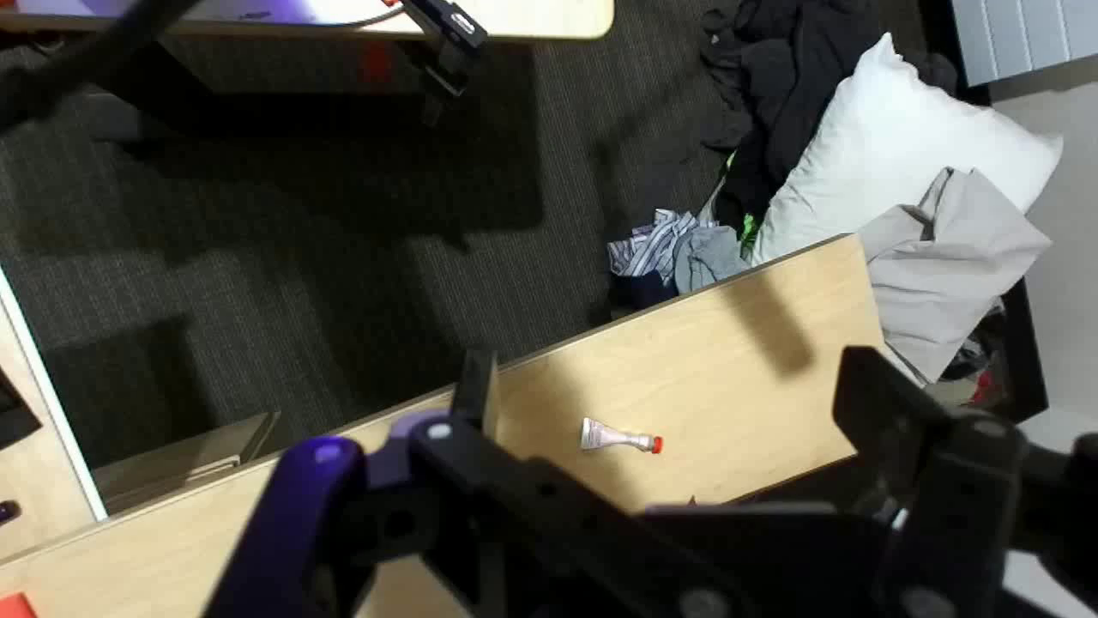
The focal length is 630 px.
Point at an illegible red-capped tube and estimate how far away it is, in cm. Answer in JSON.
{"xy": [612, 437], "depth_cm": 59.9}
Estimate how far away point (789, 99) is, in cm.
124.7
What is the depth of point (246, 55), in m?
1.18
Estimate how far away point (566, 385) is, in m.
0.59
